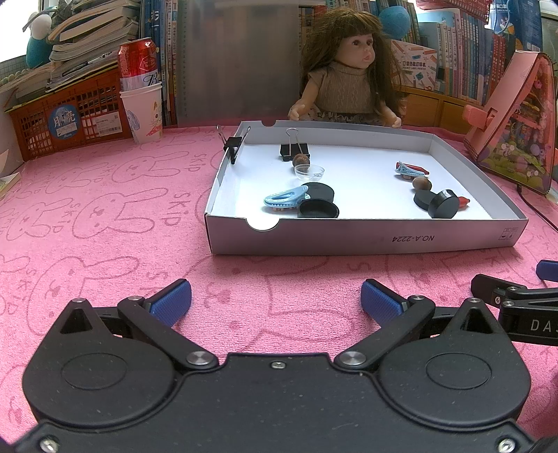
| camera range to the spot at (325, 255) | 184 mm |
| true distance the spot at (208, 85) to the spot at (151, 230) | 336 mm |
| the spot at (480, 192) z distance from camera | 249 mm |
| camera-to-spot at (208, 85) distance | 422 mm |
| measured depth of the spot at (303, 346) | 130 mm |
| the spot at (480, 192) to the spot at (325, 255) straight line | 233 mm |
